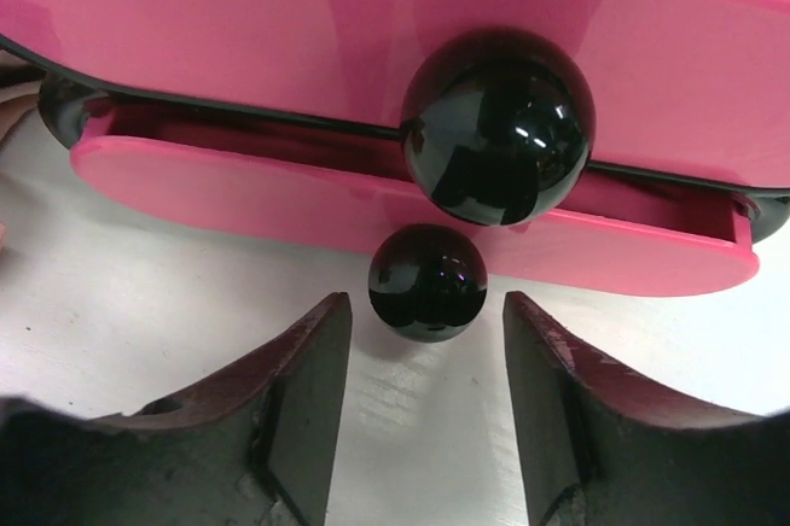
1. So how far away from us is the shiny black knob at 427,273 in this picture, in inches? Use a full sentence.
The camera is separated from the shiny black knob at 427,273 by 4.7 in.
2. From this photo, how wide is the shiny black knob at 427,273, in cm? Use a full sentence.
Width-wise, the shiny black knob at 427,273 comes in at 2.8 cm.
